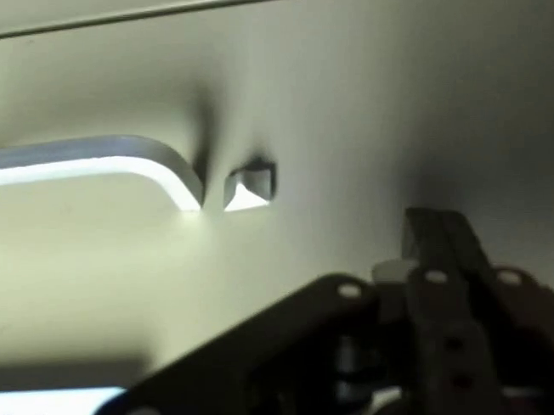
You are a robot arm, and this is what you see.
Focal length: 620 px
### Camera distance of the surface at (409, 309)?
Approximately 11.3 centimetres

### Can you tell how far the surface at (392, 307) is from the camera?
Approximately 12.4 centimetres

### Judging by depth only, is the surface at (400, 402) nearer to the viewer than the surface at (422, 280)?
Yes

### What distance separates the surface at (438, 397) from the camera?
Approximately 8.4 centimetres

